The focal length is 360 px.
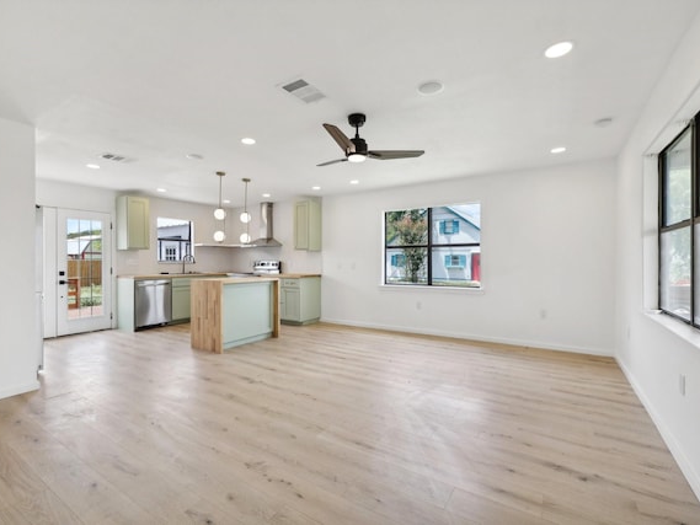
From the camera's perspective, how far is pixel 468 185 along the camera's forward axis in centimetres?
561

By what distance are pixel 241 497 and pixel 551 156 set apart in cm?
482

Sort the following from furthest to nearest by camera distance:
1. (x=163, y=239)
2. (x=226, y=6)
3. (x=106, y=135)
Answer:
(x=163, y=239) > (x=106, y=135) > (x=226, y=6)

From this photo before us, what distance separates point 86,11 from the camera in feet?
5.86

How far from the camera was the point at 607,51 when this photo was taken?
2264 millimetres

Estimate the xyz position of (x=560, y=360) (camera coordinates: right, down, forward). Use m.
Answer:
(2.53, 1.19, 4.39)

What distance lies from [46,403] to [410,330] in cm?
484

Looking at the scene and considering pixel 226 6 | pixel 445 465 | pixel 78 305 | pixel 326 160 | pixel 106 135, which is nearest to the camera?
pixel 226 6

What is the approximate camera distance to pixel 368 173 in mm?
5297

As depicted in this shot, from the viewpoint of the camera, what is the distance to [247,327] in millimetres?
5168

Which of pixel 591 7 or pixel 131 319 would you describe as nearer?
pixel 591 7

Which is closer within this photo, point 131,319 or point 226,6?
point 226,6

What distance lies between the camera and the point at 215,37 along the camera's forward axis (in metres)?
2.03

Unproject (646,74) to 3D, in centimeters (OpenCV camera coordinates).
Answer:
(206, -131, 257)

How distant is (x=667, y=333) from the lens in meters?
2.51

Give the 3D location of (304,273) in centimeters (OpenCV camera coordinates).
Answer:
(-97, 23, 746)

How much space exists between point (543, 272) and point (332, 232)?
3.70 metres

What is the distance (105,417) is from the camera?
263 cm

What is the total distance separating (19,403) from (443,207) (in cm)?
577

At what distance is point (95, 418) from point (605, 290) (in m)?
5.63

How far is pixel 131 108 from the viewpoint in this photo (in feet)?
9.58

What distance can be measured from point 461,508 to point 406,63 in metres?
2.59
